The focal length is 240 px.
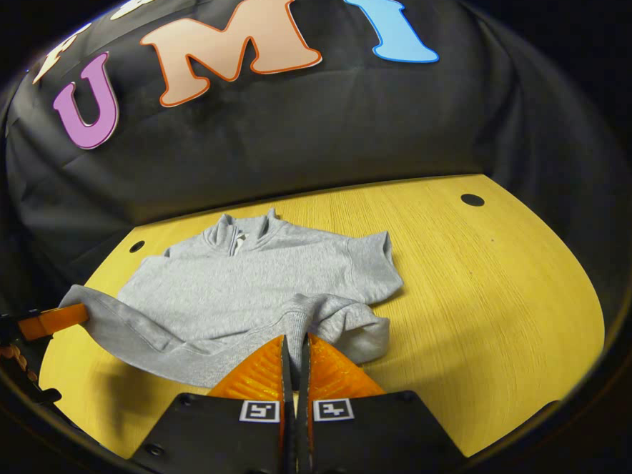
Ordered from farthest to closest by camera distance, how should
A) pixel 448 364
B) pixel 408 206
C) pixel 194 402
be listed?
pixel 408 206 → pixel 448 364 → pixel 194 402

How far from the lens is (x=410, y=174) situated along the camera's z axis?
512 millimetres

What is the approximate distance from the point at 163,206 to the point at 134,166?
16.0cm

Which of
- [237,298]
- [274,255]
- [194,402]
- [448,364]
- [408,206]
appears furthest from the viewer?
[408,206]

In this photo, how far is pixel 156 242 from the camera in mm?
509

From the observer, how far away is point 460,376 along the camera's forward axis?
0.524 ft

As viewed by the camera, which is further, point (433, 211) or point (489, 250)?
point (433, 211)

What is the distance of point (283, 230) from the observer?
0.402 m

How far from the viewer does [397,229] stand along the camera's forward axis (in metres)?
0.378

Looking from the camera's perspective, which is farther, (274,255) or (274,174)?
(274,174)

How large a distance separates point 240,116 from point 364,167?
312 millimetres

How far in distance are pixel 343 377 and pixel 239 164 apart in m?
0.525

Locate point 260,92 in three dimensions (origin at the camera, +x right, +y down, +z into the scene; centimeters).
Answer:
(-11.2, -35.9, 39.7)

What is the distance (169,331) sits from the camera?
23.5 centimetres

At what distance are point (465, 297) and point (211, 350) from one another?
1.040ft

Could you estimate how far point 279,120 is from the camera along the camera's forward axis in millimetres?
441

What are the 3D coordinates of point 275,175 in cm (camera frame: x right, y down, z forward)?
(-9.3, -16.5, 51.7)

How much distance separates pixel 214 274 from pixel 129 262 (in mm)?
351

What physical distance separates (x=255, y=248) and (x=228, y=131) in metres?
0.317

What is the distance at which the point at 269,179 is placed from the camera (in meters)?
0.523

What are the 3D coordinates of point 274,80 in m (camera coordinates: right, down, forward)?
(-0.079, -0.387, 0.382)

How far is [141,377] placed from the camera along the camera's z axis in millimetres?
182

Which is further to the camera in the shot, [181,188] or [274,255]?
[181,188]
